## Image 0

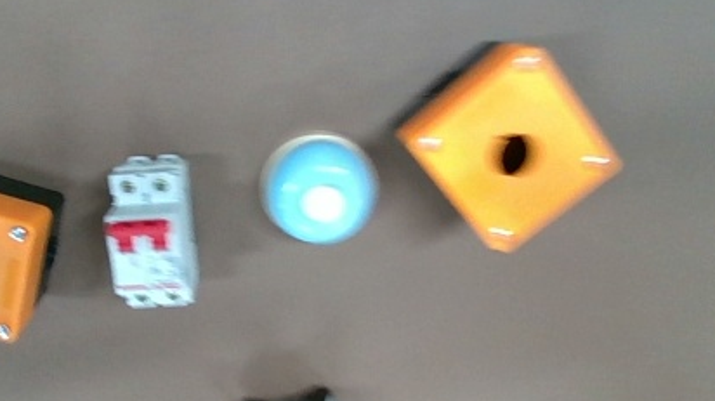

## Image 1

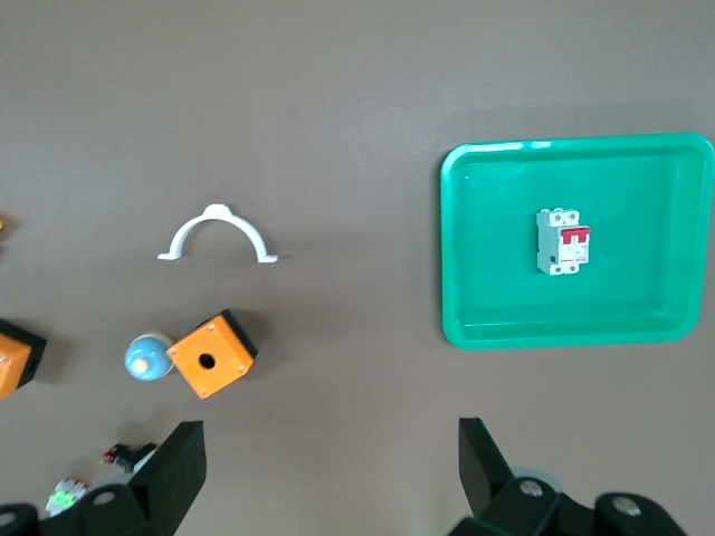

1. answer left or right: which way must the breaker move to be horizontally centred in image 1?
Left
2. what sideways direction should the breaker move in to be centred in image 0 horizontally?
Right
